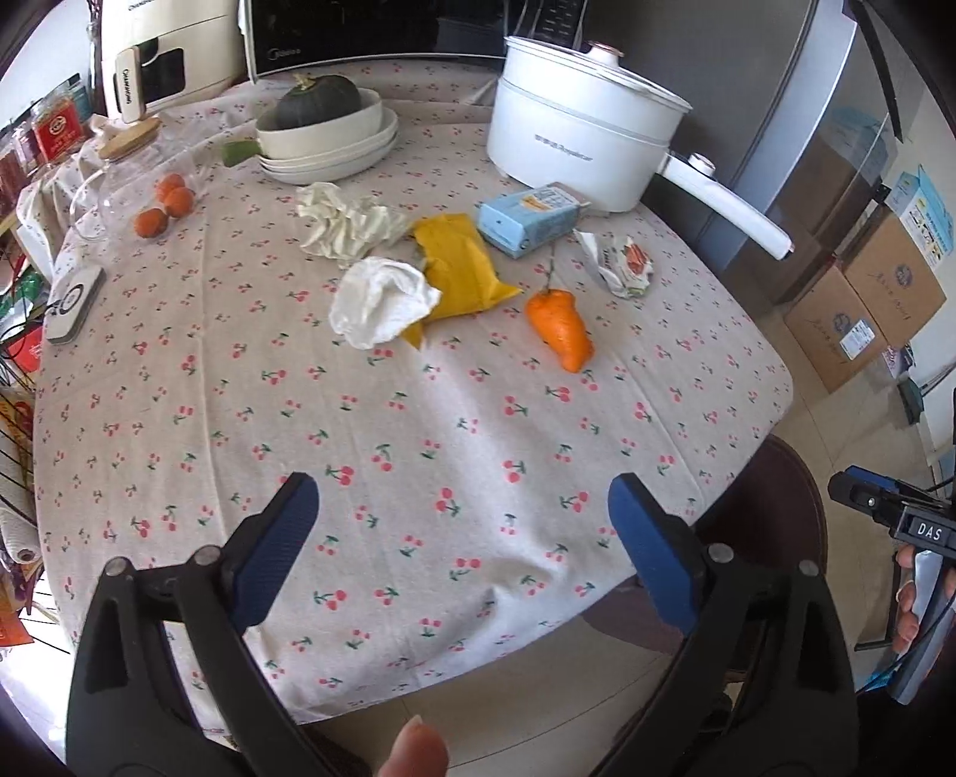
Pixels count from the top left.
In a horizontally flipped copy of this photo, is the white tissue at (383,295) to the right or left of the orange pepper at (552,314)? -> right
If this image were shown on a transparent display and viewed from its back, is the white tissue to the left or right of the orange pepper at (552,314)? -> right
